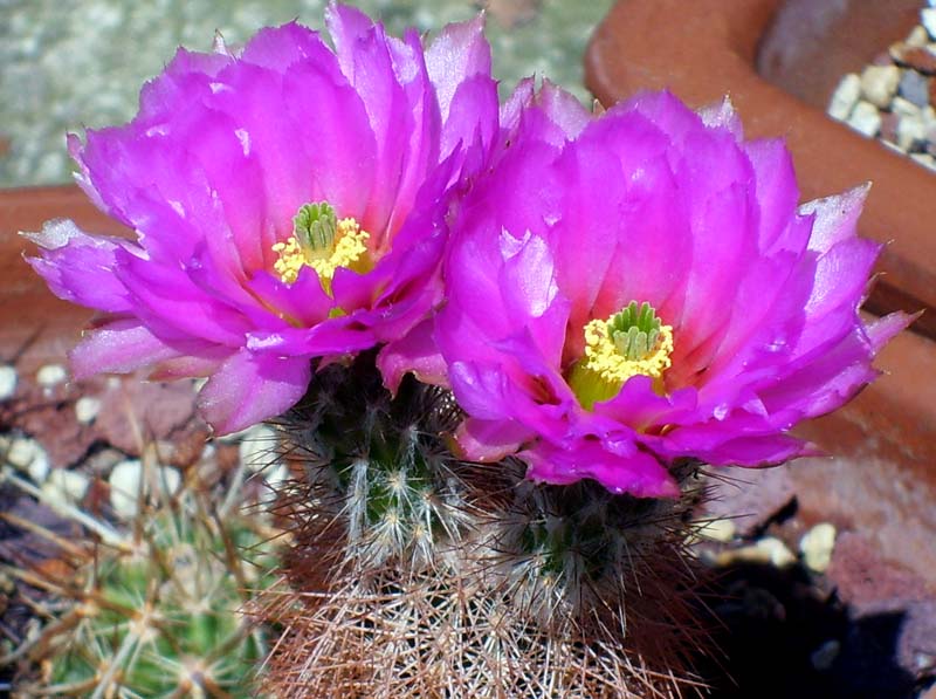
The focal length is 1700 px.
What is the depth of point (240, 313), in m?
0.240
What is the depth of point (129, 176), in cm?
24.0
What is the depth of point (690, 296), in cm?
25.2
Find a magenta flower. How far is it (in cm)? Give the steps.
Position in the image: (648, 299)
Endpoints: (448, 295), (904, 316)
Size in pixels = √((904 - 448)² + (316 - 295)²) = 456 px
True size ≈ 6.4 cm
Distance = focal length · true size / size in pixels = 1700 · 6.4 / 456 = 23.9 cm
